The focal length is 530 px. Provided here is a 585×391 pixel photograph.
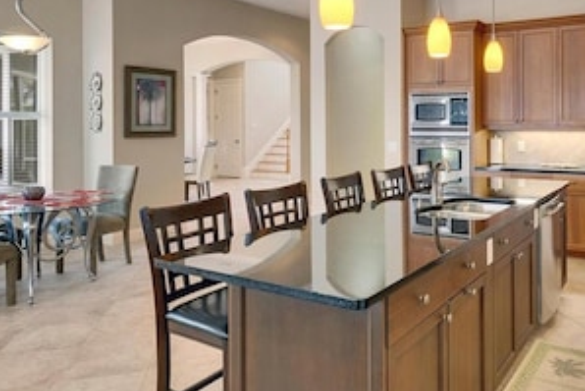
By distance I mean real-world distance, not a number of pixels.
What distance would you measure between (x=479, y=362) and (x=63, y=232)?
4.21 metres

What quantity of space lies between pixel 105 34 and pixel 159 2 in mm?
778

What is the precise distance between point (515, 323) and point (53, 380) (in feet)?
8.19

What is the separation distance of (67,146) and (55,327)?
2.96m

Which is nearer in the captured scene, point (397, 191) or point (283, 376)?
point (283, 376)

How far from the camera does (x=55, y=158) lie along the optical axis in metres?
6.42

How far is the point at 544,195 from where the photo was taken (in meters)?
3.16

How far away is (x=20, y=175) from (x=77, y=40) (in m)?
1.62

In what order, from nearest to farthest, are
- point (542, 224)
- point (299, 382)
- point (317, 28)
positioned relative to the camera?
point (299, 382), point (542, 224), point (317, 28)

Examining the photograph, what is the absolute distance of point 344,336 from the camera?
1.70 m

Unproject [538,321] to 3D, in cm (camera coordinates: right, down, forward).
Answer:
(151, 76, 313)

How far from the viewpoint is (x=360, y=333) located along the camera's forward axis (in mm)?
1653

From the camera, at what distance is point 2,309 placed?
4516 millimetres

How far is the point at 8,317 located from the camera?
4336 mm

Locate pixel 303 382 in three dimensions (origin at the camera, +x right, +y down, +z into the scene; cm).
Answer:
(6, 58, 182)

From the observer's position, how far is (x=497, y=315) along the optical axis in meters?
2.50

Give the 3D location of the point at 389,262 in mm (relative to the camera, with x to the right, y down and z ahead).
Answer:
(349, 222, 1838)

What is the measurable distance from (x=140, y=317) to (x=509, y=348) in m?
2.59

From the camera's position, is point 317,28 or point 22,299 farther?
point 317,28

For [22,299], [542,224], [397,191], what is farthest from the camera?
[22,299]

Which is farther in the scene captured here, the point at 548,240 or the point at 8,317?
the point at 8,317

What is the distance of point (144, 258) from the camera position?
19.3 ft

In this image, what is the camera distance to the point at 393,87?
5.83 metres
